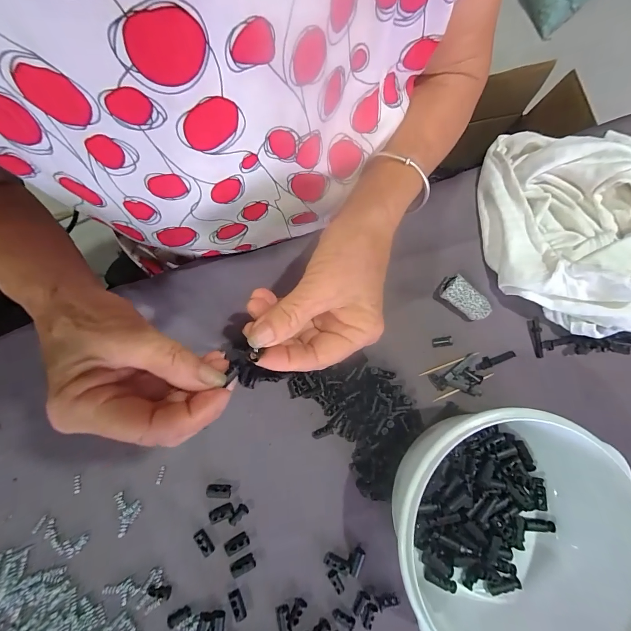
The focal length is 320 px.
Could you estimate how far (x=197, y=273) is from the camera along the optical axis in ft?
0.990

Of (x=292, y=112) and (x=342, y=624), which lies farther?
(x=342, y=624)

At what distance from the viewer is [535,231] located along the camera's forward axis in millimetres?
294

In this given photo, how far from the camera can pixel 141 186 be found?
204 millimetres

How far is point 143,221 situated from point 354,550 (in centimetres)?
30.3

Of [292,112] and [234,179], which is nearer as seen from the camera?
[292,112]

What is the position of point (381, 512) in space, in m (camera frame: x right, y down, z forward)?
(0.055, 0.163, 0.268)

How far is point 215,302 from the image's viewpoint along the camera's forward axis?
301 mm

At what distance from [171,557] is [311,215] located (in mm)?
299

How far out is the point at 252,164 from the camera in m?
0.214

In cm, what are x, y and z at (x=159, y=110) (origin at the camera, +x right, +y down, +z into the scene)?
(-7.8, -10.3, 16.2)

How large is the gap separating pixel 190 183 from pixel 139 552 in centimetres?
28.7

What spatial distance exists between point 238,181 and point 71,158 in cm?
9.6

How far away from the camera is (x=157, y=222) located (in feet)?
0.751

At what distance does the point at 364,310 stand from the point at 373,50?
0.488ft

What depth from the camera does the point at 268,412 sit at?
285mm

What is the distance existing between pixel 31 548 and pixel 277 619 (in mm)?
202

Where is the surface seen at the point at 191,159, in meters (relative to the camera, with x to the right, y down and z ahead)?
(-0.074, -0.093, 0.193)

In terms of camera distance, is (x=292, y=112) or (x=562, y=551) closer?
(x=292, y=112)

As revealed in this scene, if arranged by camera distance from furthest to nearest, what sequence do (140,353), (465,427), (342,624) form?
(342,624) → (465,427) → (140,353)

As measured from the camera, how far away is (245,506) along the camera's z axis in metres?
0.270

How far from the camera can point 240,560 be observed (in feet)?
0.853

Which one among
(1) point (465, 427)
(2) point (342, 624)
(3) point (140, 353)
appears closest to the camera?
(3) point (140, 353)
